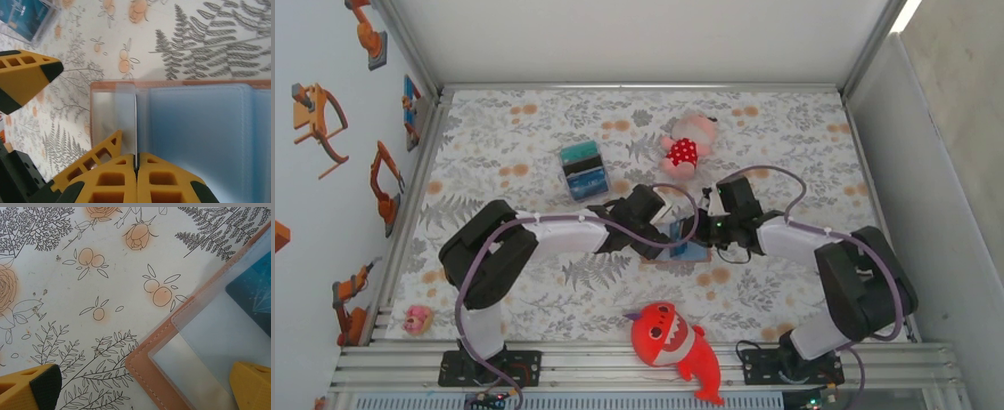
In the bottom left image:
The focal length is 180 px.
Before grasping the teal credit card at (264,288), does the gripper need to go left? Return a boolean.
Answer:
false
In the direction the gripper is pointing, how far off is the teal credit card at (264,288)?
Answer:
approximately 22 millimetres
